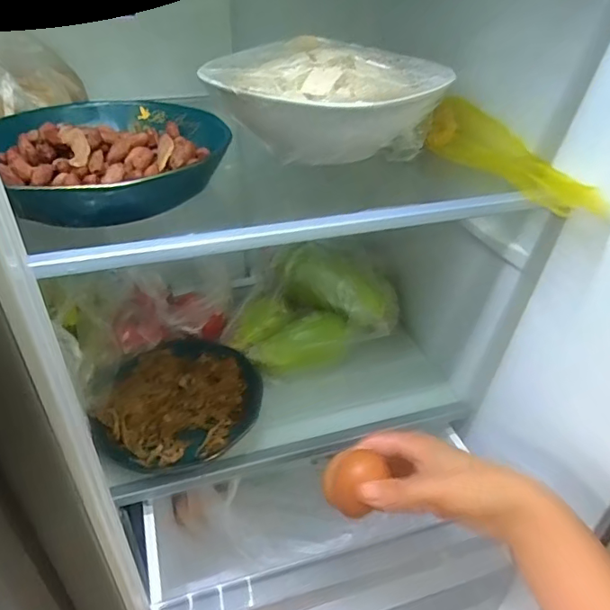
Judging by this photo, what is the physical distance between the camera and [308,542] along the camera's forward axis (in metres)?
0.556

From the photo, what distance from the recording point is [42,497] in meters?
0.200

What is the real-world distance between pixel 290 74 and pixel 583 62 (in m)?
0.204

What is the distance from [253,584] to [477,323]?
0.335m

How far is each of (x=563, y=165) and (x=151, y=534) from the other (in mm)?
450

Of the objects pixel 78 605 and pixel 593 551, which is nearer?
pixel 78 605

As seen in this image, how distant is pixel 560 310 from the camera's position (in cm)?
39.6

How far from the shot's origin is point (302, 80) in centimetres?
37.3

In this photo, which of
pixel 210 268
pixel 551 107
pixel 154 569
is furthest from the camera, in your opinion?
pixel 210 268

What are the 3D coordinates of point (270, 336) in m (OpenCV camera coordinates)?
(-0.039, 0.036, 0.572)

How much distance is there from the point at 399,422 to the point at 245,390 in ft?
0.571

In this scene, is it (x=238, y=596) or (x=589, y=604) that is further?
(x=238, y=596)

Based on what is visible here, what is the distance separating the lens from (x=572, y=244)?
37.5cm

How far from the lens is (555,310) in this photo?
400 millimetres

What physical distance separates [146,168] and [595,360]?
34.9cm

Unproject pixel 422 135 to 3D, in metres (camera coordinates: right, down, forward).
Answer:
(0.091, -0.131, 0.390)

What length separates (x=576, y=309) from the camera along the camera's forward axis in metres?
0.383

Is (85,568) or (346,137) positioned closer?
(85,568)

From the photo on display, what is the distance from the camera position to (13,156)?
334mm

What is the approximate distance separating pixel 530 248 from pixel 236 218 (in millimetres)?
376

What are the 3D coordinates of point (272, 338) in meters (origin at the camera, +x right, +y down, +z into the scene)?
(-0.036, 0.037, 0.551)

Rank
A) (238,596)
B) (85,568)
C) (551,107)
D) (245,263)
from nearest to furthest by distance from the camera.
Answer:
(85,568) → (551,107) → (238,596) → (245,263)

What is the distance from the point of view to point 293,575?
506 millimetres
